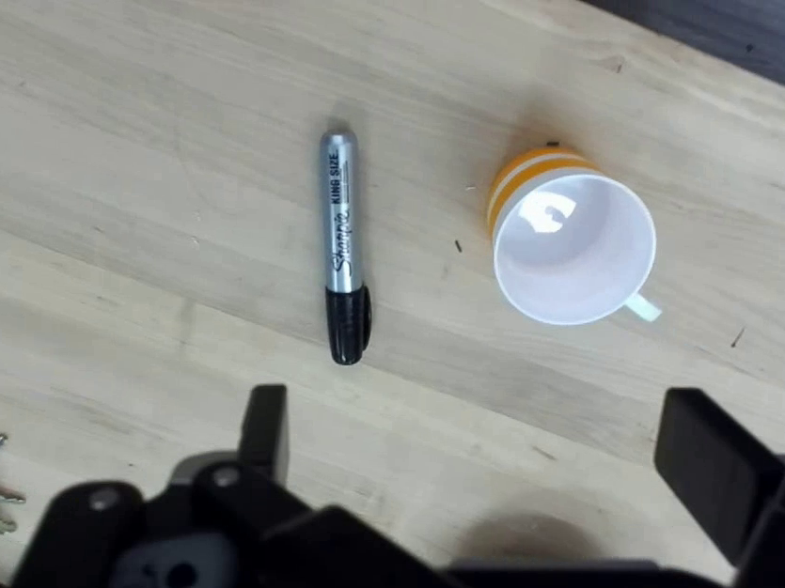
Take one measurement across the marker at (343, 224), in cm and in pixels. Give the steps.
True size ≈ 13.9 cm
Opposite edges: (338, 130), (351, 364)
Size in pixels = sqrt((351 - 338)^2 + (364 - 130)^2) = 234 px
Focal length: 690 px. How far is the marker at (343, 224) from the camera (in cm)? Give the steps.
Distance = focal length * true size / size in pixels = 690 * 13.9 / 234 = 41.0 cm
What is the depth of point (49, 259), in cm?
43.5
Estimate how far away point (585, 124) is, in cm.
37.1
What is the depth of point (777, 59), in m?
1.10
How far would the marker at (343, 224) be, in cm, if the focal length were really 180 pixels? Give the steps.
Distance = focal length * true size / size in pixels = 180 * 13.9 / 234 = 10.7 cm
